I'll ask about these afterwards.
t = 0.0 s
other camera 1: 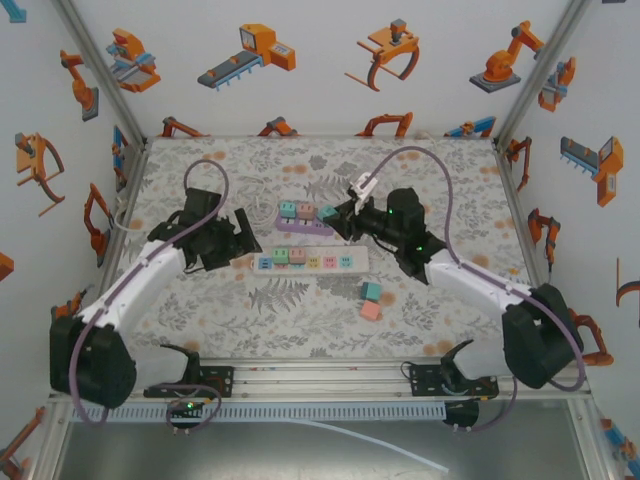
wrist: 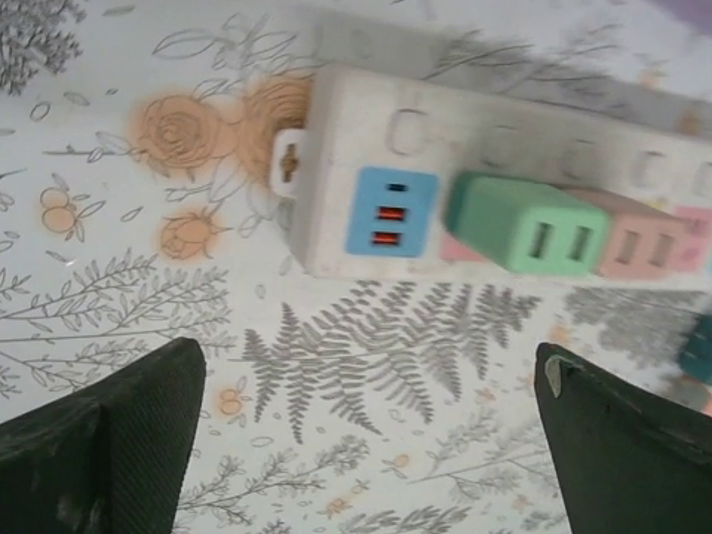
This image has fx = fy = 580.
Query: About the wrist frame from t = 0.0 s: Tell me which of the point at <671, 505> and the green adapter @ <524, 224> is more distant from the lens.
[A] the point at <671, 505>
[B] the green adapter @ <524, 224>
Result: [B]
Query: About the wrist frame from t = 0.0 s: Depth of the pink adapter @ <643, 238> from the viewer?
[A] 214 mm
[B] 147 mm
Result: [A]
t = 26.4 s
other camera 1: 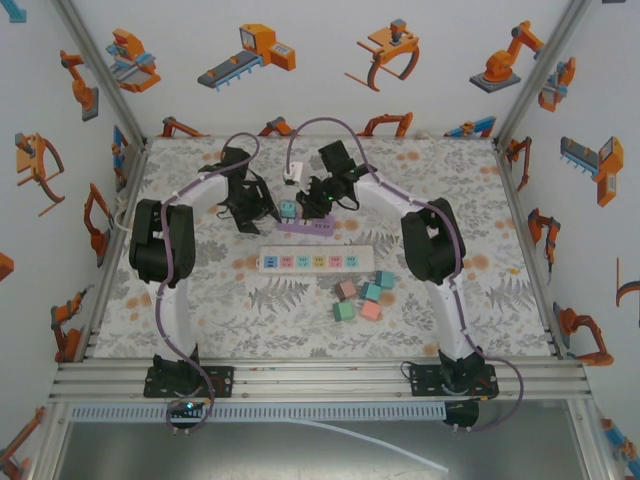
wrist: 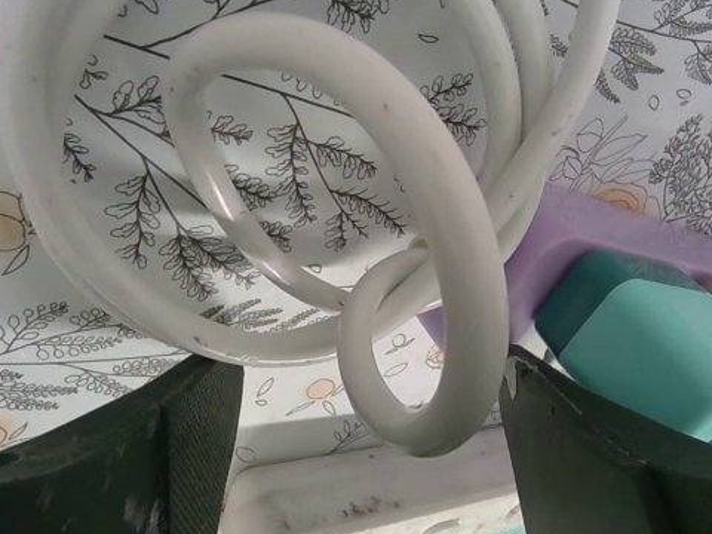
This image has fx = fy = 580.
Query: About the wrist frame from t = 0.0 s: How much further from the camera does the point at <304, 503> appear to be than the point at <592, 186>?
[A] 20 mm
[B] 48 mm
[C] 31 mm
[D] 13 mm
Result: [B]
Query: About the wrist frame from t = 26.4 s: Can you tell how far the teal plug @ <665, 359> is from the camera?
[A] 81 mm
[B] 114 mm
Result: [B]
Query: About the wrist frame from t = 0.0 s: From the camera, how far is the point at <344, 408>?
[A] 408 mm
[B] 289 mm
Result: [B]
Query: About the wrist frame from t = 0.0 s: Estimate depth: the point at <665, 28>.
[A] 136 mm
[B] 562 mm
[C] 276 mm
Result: [C]
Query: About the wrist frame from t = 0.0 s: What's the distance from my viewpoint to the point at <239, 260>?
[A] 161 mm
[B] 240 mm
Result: [B]
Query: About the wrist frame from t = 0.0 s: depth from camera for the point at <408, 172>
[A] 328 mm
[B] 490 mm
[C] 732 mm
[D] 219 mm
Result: [D]
